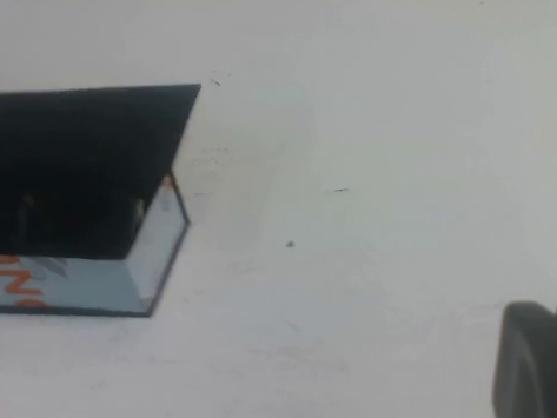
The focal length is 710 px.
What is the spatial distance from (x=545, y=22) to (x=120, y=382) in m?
0.368

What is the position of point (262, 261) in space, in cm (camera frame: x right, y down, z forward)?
(-0.8, 2.6, 34.9)

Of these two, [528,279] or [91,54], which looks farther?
[91,54]

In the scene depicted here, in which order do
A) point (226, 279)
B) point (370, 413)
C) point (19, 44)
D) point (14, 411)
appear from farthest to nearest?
1. point (19, 44)
2. point (226, 279)
3. point (14, 411)
4. point (370, 413)

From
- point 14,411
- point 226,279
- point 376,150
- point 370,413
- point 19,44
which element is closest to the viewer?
point 370,413

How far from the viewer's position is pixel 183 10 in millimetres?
594

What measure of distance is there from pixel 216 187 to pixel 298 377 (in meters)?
0.143

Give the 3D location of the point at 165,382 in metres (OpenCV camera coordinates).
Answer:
(-0.048, 0.074, 0.302)

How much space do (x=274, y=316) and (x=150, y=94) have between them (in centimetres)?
15.3

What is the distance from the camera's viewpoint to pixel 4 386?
1.038ft

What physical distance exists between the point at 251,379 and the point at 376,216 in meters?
0.112

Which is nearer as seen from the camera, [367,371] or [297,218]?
[367,371]

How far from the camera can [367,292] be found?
1.051ft

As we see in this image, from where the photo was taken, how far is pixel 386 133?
41.5 cm

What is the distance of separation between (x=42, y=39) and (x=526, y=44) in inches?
14.86

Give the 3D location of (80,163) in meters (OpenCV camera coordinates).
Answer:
(-0.102, -0.024, 0.366)

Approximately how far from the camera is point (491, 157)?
0.382 meters

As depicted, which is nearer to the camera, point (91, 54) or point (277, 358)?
point (277, 358)

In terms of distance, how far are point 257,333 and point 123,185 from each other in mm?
101

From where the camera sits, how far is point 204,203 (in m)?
0.391

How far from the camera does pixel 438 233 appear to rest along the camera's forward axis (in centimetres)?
34.3

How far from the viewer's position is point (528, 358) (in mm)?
101

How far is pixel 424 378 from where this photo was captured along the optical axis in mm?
280
